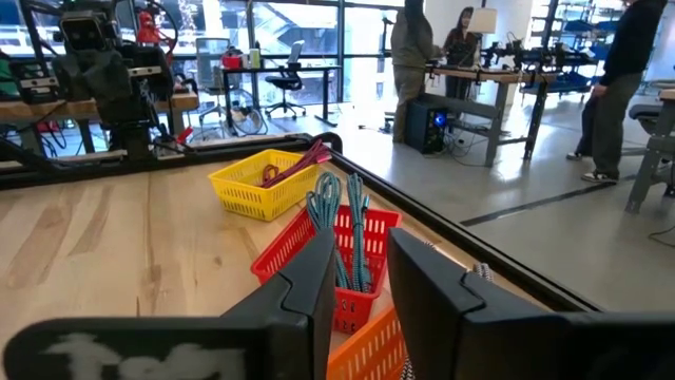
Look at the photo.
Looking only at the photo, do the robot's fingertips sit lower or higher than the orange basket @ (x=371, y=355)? Higher.
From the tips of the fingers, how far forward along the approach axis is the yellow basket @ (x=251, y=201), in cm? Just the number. 34.1
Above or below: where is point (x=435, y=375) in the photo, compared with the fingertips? Below.
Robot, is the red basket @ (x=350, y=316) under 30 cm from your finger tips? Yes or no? Yes.
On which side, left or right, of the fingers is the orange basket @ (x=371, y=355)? right
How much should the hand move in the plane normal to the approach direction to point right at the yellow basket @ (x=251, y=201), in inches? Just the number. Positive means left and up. (+5.0, -5.0)
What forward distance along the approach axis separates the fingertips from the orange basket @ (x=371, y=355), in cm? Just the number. 7.8
